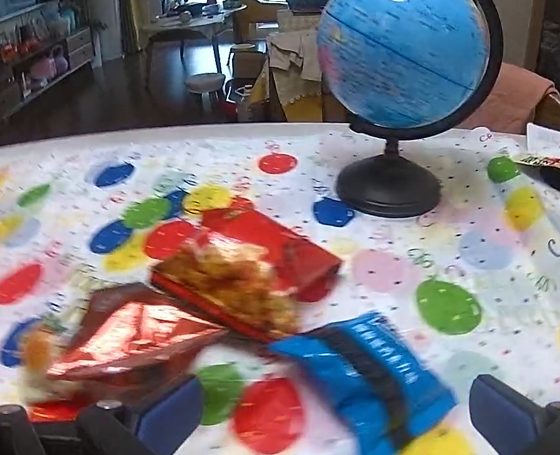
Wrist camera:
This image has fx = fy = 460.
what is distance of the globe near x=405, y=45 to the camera 29.4 cm
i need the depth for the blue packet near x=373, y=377 20.9 cm
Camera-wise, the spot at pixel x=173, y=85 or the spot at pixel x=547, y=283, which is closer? the spot at pixel x=547, y=283
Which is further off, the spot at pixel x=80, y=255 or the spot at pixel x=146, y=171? the spot at pixel x=146, y=171
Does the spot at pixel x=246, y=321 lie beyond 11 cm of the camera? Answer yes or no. yes
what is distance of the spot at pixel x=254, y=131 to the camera 55.6 cm
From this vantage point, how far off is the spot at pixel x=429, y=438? 21.1 cm
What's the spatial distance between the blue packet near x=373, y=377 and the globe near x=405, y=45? 21.8 cm
